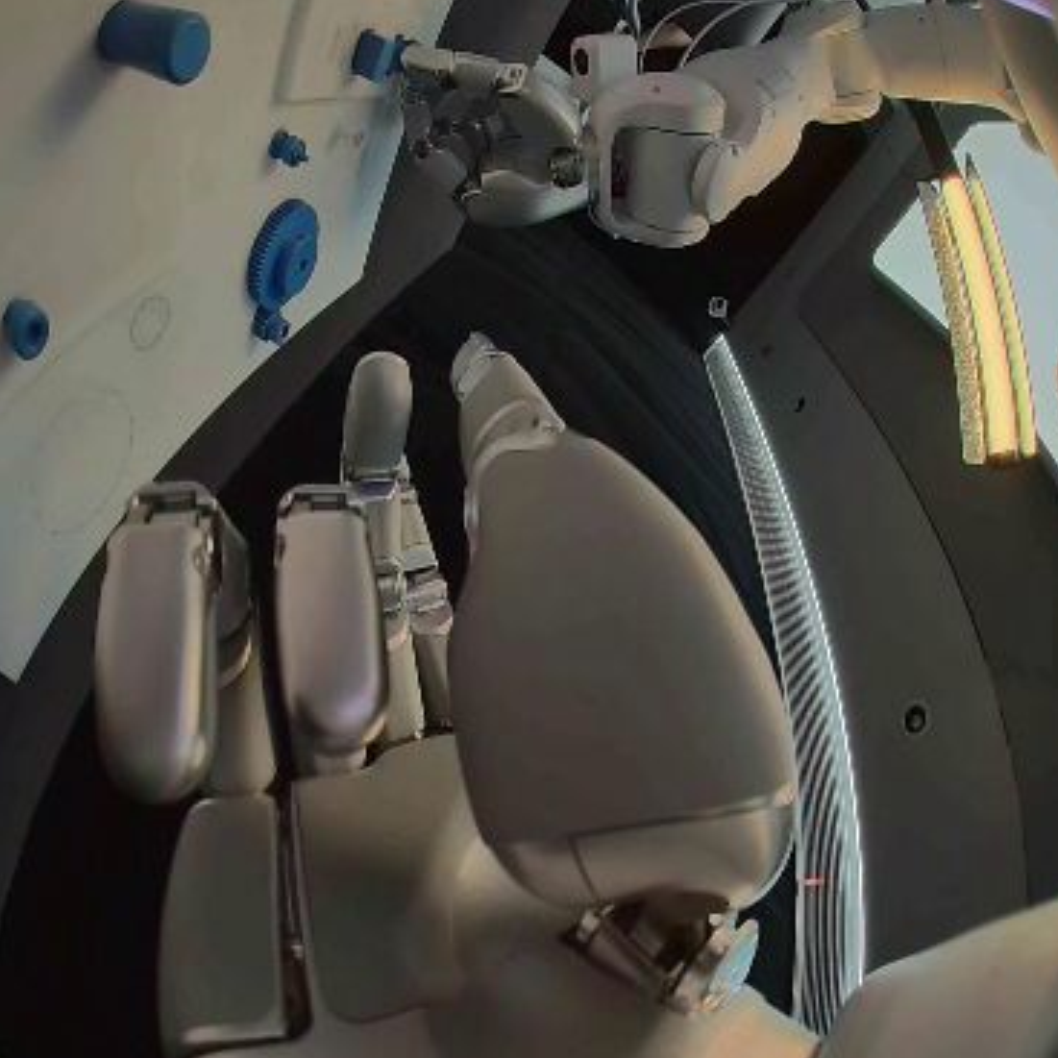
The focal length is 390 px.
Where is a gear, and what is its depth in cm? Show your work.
Position in the image: (283, 252)
Endpoints: (258, 335), (301, 204)
Size in the image = √((301 − 258)² + (335 − 204)²) = 138 px
Real size ≈ 7.7 cm
Distance from the camera = focal length × real size / size in the image = 390 × 7.7 / 138 = 21.8 cm
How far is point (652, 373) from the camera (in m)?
1.89
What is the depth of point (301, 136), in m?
0.17
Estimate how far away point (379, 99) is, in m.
0.22
